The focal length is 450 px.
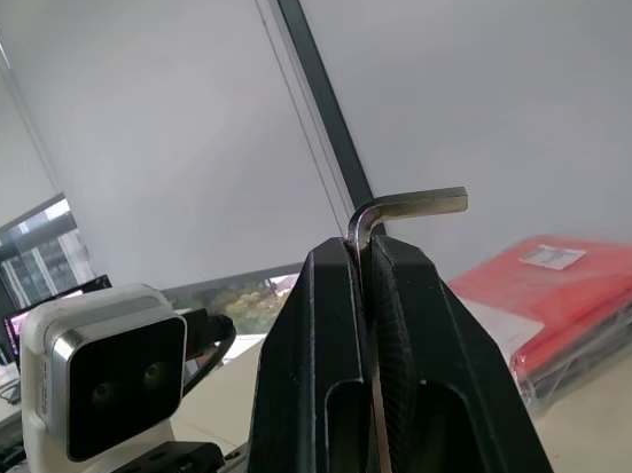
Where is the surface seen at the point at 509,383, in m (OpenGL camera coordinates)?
(0.026, -0.020, -0.063)

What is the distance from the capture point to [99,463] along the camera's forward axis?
0.142m

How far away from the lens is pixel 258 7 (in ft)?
3.516

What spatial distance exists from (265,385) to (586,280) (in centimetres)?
45.0

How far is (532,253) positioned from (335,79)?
61.4 cm

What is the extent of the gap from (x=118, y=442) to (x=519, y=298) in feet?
1.305

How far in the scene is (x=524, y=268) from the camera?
49.9 centimetres

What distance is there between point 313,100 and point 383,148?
0.758ft

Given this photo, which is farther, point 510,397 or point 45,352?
point 45,352

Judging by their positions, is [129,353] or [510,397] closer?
[510,397]

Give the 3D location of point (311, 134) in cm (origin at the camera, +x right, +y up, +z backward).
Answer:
(-1.0, 24.6, -109.4)

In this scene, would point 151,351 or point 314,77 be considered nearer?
point 151,351

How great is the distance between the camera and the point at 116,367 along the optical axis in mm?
132

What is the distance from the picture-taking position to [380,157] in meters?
0.962

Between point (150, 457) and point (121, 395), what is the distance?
31 millimetres

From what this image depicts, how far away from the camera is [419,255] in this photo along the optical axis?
81 millimetres

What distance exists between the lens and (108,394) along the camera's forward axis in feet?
0.428

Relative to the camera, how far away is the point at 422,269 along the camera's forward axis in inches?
3.02

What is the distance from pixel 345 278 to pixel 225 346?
0.131m

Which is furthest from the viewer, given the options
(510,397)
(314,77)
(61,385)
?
(314,77)

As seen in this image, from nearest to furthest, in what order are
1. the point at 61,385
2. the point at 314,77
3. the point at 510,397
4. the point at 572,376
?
1. the point at 510,397
2. the point at 61,385
3. the point at 572,376
4. the point at 314,77

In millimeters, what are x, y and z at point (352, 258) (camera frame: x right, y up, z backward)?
(7, -4, -91)

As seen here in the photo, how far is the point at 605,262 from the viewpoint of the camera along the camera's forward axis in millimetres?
449
